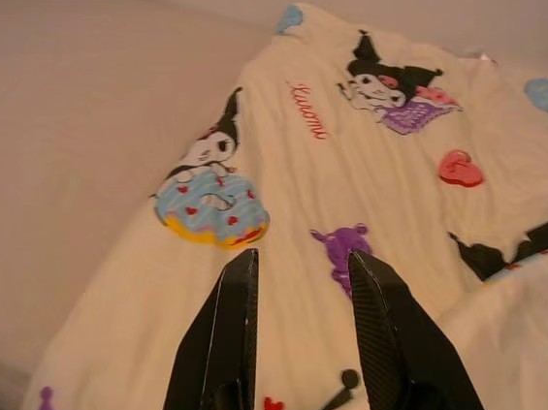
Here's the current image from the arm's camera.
Compared with point <207, 319>, is point <218, 224> farther from the camera? True or false? Answer: true
Measure the straight-line distance from point <207, 319> to point <447, 370>. Use inches. Reply in plain English. Answer: Looks like 1.8 inches.
what is the distance from camera to point <298, 353> minus the distance to point <447, 370>
Use inches. Reply in plain English. Answer: Around 13.0 inches deeper.
Figure out whether point <218, 230> or point <158, 344> is nearer the camera. Reply in plain English. Answer: Point <158, 344> is closer to the camera.
What's the depth to point <306, 236>? Use inches. Reply in plain English. Answer: 19.6 inches or so.
Distance between point <298, 353> and point <306, 236> please
Use inches. Reply in plain English. Answer: Around 5.9 inches.
Using depth, how far is point <158, 344> from point <218, 230>? Use inches. Reply in plain English. Answer: 5.8 inches or so.
